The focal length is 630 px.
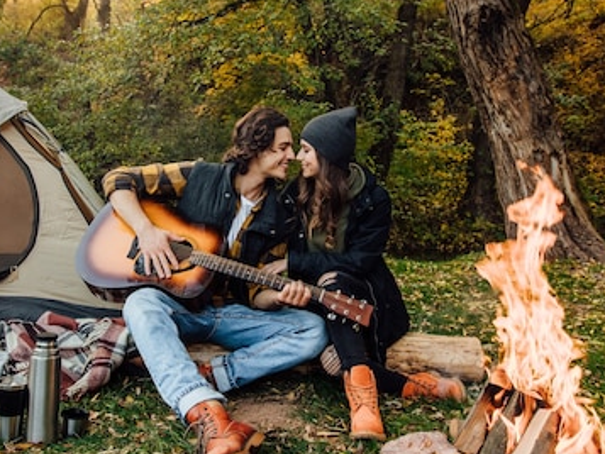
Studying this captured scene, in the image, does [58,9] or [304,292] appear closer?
[304,292]

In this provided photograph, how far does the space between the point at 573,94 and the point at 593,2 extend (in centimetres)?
190

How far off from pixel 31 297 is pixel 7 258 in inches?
15.7

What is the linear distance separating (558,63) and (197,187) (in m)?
9.41

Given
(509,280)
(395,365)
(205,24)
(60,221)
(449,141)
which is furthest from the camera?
(449,141)

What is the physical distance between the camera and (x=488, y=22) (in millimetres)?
5893

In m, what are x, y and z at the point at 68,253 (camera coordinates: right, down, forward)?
(-1.60, 0.18, 4.25)

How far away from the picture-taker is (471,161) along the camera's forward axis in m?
10.7

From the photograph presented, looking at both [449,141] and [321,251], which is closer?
[321,251]

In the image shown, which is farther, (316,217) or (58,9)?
(58,9)

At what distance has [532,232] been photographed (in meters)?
2.88

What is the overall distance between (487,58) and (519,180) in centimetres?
122

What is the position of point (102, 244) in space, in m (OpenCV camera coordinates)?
(-1.12, 0.10, 3.49)

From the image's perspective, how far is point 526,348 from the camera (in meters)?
2.60

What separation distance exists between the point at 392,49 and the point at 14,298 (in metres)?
7.38

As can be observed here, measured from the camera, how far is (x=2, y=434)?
255 cm

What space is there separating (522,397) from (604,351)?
1862 mm

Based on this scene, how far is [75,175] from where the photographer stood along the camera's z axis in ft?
15.7

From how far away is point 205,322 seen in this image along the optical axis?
315cm

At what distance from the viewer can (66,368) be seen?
319cm

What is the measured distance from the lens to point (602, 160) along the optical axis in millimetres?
10554

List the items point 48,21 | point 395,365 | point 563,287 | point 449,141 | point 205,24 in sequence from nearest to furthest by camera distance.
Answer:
point 395,365 → point 563,287 → point 205,24 → point 449,141 → point 48,21

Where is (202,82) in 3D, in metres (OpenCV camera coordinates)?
(-1.29, -1.87, 8.07)
